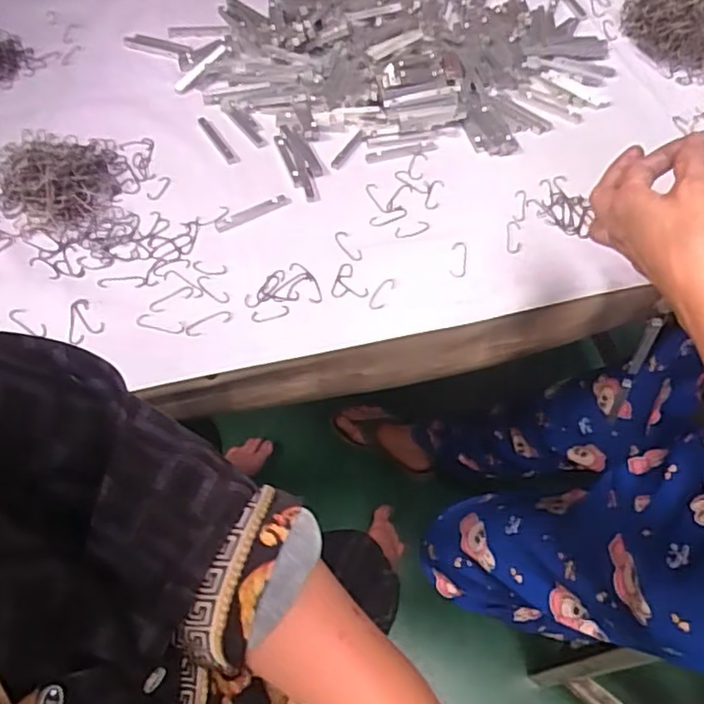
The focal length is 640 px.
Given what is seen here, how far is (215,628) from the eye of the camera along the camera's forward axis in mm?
298

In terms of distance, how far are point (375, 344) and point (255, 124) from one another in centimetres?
31.3

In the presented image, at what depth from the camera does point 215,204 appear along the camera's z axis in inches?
25.27

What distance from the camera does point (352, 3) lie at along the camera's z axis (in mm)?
798

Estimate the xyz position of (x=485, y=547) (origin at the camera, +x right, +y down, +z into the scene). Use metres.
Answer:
(0.151, 0.222, 0.720)

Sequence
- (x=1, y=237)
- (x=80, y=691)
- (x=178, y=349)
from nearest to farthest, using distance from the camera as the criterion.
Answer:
(x=80, y=691) → (x=178, y=349) → (x=1, y=237)

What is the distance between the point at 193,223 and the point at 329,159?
0.532 ft

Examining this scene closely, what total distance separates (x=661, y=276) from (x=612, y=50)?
54.5 centimetres

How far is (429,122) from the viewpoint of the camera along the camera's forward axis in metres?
0.690

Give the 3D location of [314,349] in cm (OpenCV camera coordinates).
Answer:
(-3.2, -0.3, 55.6)

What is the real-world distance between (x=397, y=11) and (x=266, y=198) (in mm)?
325

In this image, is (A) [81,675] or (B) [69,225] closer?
(A) [81,675]

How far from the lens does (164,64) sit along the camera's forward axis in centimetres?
76.8

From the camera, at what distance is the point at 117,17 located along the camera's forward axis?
826 millimetres

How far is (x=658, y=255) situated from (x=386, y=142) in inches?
14.99

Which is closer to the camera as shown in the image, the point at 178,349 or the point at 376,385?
the point at 178,349

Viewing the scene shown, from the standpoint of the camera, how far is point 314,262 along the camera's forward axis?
604 millimetres

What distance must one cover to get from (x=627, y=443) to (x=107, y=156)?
686 mm

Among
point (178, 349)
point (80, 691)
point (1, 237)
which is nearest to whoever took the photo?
point (80, 691)

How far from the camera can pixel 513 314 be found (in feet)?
1.921

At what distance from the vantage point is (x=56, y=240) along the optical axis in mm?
621

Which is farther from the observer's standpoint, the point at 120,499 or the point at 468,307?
the point at 468,307

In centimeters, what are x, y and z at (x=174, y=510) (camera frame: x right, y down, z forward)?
(-8.3, 7.4, 29.9)
